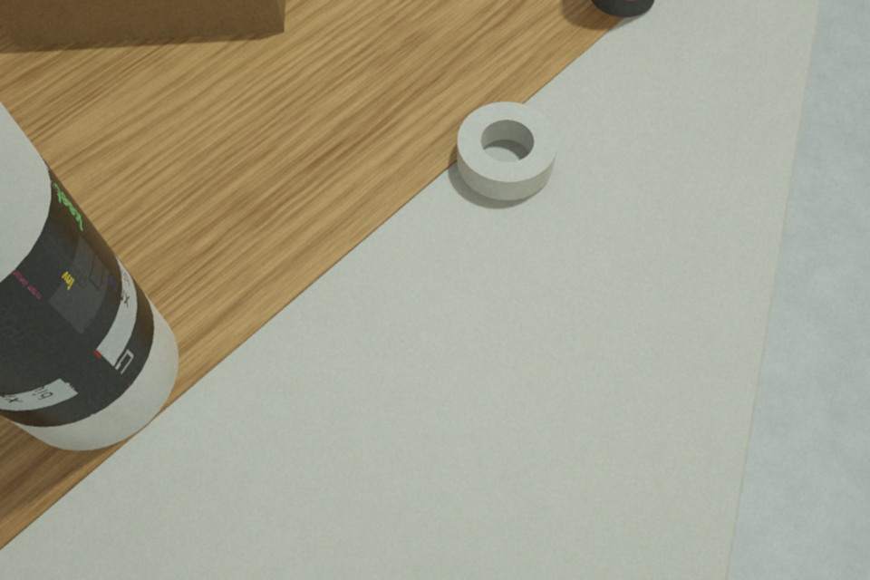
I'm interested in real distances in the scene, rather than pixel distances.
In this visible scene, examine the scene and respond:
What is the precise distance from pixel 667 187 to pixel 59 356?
34.7 cm

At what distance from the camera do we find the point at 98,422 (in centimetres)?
37.5

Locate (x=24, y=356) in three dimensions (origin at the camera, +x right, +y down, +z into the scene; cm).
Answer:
(-16.1, 2.6, 30.5)

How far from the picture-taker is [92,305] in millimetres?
322

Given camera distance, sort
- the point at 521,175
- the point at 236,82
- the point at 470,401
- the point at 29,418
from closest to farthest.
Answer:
1. the point at 29,418
2. the point at 470,401
3. the point at 521,175
4. the point at 236,82

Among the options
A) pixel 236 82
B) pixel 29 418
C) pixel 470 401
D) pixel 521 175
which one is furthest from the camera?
pixel 236 82

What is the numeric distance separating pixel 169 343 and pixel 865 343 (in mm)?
1221

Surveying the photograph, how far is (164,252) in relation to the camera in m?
0.45

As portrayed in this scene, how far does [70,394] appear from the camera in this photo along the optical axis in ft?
1.12

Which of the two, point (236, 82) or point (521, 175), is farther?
point (236, 82)

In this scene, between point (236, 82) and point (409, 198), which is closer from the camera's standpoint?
point (409, 198)

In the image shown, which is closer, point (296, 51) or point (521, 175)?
point (521, 175)

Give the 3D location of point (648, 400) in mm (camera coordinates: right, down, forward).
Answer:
(113, 58, 412)

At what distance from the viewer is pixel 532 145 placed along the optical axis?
1.550 feet

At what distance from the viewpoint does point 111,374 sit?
0.35m

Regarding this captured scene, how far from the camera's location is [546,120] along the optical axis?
0.47 m

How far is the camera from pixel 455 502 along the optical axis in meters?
0.39

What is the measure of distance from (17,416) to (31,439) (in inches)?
2.35

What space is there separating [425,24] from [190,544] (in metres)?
0.36

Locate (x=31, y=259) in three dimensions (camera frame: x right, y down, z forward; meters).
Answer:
(-0.144, -0.011, 0.277)

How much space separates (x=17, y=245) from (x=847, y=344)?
1311 mm

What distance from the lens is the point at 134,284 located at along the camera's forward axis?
1.226 ft

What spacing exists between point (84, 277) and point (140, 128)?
0.21 m
